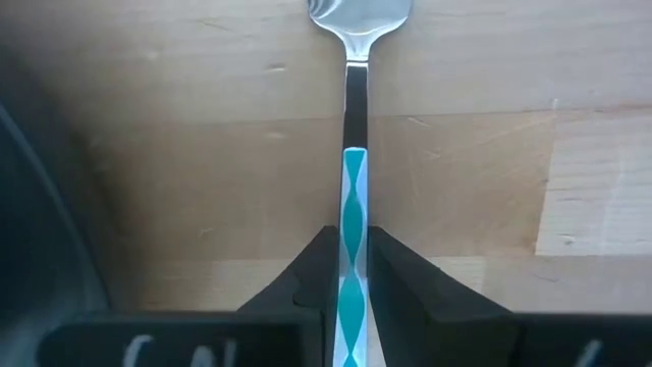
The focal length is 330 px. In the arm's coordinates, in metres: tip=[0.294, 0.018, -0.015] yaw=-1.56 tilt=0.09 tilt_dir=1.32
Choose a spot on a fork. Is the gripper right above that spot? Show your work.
Fork: at (354, 194)
Where the gripper would land: (357, 239)
Gap right in the image ~ -0.002 m
Gap up in the image ~ 0.018 m
Image right, in the arm's axes = (cos(yaw), sin(yaw)) = (cos(-1.56), sin(-1.56)) = (0.011, -1.000)
Image up, in the arm's axes = (-sin(yaw), cos(yaw)) = (1.000, 0.011)
Move = gap right * image right + gap up * image up = -0.002 * (0.011, -1.000) + 0.018 * (1.000, 0.011) = (0.018, 0.002) m
Target = tip + move = (0.294, 0.018) + (0.018, 0.002) = (0.312, 0.020) m
Length of the move = sqrt(0.018**2 + 0.002**2) = 0.018 m
Lined up (within 0.02 m)? 0.018 < 0.02, so yes
